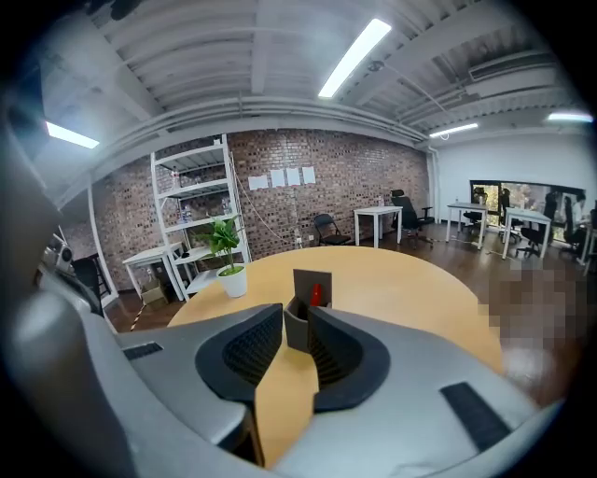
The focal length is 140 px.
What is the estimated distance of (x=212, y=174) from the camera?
6.174ft

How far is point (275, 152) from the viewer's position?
2076 mm

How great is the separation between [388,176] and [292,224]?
2528mm

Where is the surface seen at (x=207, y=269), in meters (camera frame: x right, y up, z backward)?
(-1.478, -0.546, -2.123)

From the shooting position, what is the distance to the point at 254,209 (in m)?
2.182

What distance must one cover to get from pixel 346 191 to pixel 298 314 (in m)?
2.637

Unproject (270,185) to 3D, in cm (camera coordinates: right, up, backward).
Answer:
(-40.1, 83.3, -216.2)

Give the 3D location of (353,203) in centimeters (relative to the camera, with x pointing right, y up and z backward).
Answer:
(113.4, 64.8, -259.1)

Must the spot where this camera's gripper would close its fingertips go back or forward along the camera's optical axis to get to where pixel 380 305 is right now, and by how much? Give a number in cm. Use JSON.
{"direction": "forward", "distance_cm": 21.7}

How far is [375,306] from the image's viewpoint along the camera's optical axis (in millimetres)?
324

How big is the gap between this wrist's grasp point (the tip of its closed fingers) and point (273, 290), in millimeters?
408

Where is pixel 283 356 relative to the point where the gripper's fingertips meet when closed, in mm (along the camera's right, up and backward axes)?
(-18, -193, -132)

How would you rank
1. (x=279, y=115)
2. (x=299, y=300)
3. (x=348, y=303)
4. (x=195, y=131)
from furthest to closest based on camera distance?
(x=279, y=115), (x=195, y=131), (x=348, y=303), (x=299, y=300)

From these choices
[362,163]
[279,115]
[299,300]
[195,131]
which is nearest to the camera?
[299,300]

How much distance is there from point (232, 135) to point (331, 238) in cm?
230.0

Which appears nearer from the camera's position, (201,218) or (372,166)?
(201,218)

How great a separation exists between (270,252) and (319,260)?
1796mm

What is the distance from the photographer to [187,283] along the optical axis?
1.963 meters

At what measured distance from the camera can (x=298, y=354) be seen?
0.239m

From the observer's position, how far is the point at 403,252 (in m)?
2.022

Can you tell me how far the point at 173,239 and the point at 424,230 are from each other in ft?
16.971

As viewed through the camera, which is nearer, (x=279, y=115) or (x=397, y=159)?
(x=279, y=115)

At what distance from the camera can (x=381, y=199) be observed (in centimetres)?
246.4

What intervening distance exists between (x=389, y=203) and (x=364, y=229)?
964mm

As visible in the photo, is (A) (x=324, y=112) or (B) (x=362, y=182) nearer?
(A) (x=324, y=112)

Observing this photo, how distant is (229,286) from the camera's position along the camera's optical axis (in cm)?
43.7

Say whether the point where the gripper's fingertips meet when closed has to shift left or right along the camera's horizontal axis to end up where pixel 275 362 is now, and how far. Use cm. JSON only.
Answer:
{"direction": "left", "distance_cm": 3.2}
